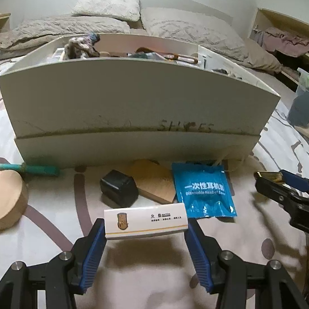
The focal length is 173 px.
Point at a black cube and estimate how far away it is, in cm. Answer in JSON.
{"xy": [119, 187], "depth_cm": 14.8}
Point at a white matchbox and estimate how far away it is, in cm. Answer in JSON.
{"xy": [145, 223], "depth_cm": 10.6}
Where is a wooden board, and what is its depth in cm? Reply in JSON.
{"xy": [154, 179], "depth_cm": 17.8}
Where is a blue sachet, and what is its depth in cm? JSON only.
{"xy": [202, 192], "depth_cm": 16.4}
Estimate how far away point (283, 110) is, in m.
0.456
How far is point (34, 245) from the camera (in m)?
0.118
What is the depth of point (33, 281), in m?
0.060
